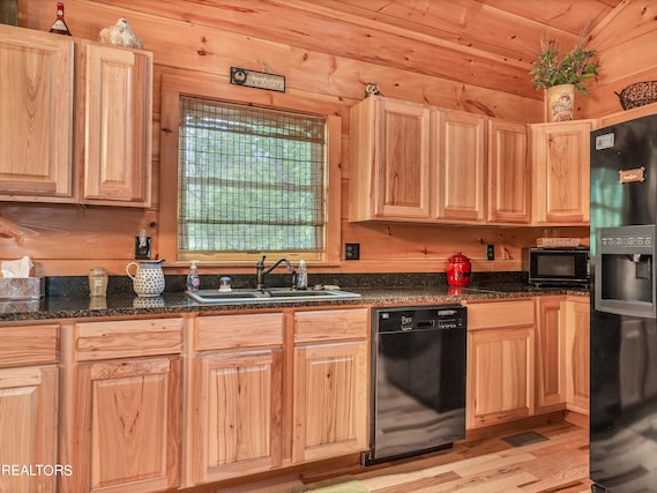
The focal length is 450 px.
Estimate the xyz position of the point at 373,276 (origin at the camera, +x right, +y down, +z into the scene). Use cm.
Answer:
(30, 20, 304)

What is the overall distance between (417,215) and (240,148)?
116 centimetres

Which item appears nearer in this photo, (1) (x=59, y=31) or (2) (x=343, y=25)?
(1) (x=59, y=31)

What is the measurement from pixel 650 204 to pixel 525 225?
1444mm

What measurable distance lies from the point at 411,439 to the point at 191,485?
1.12 m

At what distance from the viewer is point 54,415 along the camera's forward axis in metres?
1.78

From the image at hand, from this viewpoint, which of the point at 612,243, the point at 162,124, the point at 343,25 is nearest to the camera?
the point at 612,243

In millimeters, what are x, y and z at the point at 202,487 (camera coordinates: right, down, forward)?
(-596, 1146, 2160)

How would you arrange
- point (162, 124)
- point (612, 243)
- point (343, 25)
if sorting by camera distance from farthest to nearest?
point (343, 25), point (162, 124), point (612, 243)

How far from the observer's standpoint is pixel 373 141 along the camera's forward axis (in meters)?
2.74

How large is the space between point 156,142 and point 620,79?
11.2 ft

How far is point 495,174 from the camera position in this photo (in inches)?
122

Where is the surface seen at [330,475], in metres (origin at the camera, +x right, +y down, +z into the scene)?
(0.01, 1.19, 2.36)

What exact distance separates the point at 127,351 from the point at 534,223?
277cm

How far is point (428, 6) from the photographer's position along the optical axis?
3.07 metres

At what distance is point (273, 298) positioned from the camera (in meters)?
2.27

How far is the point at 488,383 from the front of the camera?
2669 millimetres

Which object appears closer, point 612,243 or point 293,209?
point 612,243

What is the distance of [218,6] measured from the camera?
8.62ft

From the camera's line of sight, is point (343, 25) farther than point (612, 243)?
Yes

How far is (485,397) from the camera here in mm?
2654

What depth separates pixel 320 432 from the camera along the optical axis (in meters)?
2.24

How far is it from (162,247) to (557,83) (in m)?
2.96
